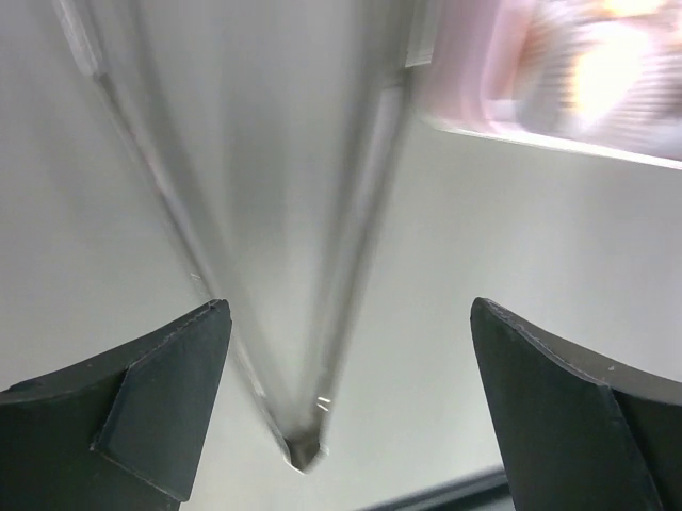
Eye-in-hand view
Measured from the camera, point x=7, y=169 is 6 inches away.
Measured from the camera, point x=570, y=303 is 12 inches away.
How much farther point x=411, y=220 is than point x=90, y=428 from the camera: 6 inches.
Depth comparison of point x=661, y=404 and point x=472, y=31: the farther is point x=472, y=31.
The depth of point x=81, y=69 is 6 inches.
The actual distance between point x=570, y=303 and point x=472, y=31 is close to 8 inches.
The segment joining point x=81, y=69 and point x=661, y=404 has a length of 8 inches.
